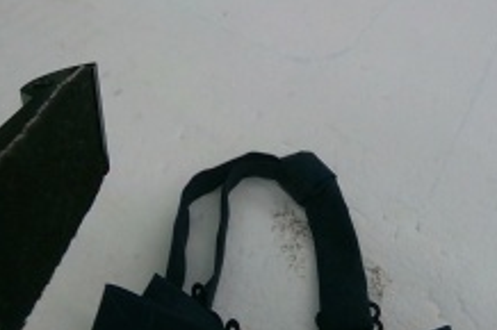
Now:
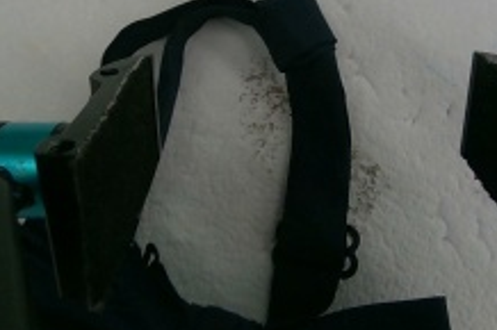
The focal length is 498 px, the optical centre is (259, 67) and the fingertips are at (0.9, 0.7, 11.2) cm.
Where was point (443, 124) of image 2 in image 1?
[416, 235]
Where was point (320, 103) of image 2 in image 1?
[335, 214]
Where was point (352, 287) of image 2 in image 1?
out of view
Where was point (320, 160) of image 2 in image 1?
[339, 258]
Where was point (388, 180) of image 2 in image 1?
[389, 276]
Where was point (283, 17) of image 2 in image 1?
[299, 164]
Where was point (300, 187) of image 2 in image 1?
[329, 280]
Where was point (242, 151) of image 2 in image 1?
[280, 264]
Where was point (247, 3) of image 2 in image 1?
[273, 159]
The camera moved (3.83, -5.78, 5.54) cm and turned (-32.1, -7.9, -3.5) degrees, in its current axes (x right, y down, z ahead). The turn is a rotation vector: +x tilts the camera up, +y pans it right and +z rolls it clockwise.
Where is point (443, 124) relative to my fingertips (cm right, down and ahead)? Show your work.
Same point in image 1: (416, 235)
Lens distortion: small
Without the rotation = (416, 235) rotated by (32.1, 7.9, 3.5) degrees = (488, -39)
Disparity in y = -39 − 124 = -163 px
Pixels from centre = -39 − 67 = -106 px
Depth = (focal length × move down − pixels from centre × move ahead) / disparity = (498 × (-5.78) − (-106) × 5.54) / (-163) = (-2878.44 − (-587.24)) / (-163) = -2291.2 / (-163) = 14.1 cm
Right of the camera = (x − centre x) × depth / focal length = (443 − 259) × 14.1 / 498 = 5.2 cm
Down from the camera = (y − centre y) × depth / focal length = (124 − 67) × 14.1 / 498 = 1.6 cm
Offset = (right, down, depth) − fingertips = (5.2, 1.6, 14.1) − (0.9, 0.7, 11.2) = (4.3, 0.9, 2.9) cm
Would the fingertips close on that exact spot? no
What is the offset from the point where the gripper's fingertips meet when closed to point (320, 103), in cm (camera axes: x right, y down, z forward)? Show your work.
Same point in image 1: (335, 214)
Lens distortion: small
Without the rotation = (335, 214) rotated by (32.1, 7.9, 3.5) degrees = (408, -66)
Disparity in y = -66 − 103 = -169 px
Pixels from centre = -66 − 67 = -133 px
Depth = (focal length × move down − pixels from centre × move ahead) / disparity = (498 × (-5.78) − (-133) × 5.54) / (-169) = (-2878.44 − (-736.82)) / (-169) = -2141.62 / (-169) = 12.7 cm
Right of the camera = (x − centre x) × depth / focal length = (320 − 259) × 12.7 / 498 = 1.6 cm
Down from the camera = (y − centre y) × depth / focal length = (103 − 67) × 12.7 / 498 = 0.9 cm
Offset = (right, down, depth) − fingertips = (1.6, 0.9, 12.7) − (0.9, 0.7, 11.2) = (0.7, 0.2, 1.5) cm
Would the fingertips close on that exact spot? maybe
